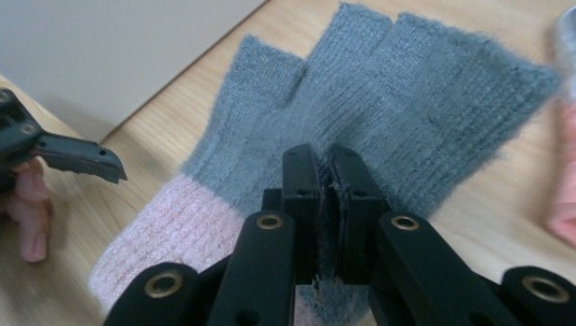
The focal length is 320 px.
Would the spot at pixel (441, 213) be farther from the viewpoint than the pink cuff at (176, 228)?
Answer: yes
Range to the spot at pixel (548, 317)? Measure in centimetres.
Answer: 4.9 centimetres
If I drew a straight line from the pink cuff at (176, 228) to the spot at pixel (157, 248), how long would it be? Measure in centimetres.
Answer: 1.3 centimetres
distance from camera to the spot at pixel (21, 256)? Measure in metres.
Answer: 0.208 metres
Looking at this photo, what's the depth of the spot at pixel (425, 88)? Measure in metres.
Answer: 0.106 metres
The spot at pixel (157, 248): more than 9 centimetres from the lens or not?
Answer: yes
